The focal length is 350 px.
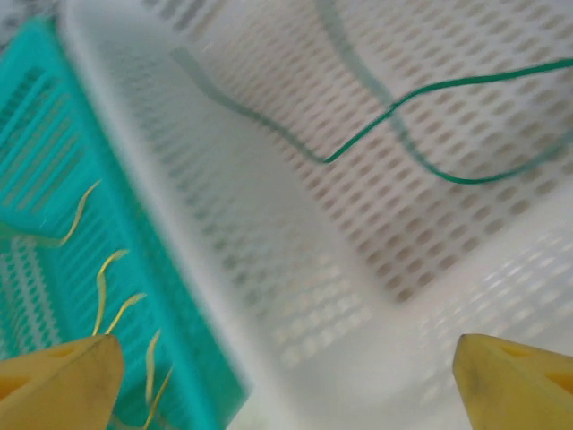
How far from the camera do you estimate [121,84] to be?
8.77 inches

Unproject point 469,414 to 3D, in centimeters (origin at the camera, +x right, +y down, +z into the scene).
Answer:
(4.6, 5.0, 8.8)

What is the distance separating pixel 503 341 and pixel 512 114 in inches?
6.27

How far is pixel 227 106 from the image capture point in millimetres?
287

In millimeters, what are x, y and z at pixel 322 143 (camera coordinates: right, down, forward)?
(25, -53, 247)

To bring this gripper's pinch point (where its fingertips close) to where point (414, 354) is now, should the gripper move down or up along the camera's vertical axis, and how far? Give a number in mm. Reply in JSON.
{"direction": "down", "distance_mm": 45}

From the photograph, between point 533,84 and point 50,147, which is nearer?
point 533,84

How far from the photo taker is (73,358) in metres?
0.076

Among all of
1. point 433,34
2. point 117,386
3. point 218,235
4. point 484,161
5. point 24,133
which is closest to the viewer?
point 117,386

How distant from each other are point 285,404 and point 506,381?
84 millimetres

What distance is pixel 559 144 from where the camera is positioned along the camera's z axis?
7.18 inches

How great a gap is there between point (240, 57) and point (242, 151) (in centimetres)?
9.8

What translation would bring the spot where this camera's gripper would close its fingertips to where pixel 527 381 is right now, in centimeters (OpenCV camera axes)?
(4.6, -0.4, -2.6)

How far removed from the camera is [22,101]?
1.004 feet

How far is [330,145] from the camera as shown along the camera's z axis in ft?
0.801

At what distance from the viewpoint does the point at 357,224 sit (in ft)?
0.754

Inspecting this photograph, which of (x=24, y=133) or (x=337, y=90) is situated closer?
(x=337, y=90)

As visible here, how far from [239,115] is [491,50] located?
17.7 cm

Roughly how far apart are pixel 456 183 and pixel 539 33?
0.300ft

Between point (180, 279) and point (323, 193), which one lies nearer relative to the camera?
point (180, 279)

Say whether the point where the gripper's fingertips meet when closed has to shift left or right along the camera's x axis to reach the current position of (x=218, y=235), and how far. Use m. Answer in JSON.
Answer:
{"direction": "left", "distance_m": 0.034}

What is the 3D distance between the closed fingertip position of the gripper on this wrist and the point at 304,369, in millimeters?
59

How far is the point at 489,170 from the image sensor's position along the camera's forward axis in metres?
0.197

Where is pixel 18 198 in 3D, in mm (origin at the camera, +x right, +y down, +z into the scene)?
(-288, -22, 374)

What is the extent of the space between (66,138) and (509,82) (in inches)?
14.81

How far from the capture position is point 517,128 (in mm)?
193

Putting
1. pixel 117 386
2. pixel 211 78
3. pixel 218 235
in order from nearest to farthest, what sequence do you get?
1. pixel 117 386
2. pixel 218 235
3. pixel 211 78
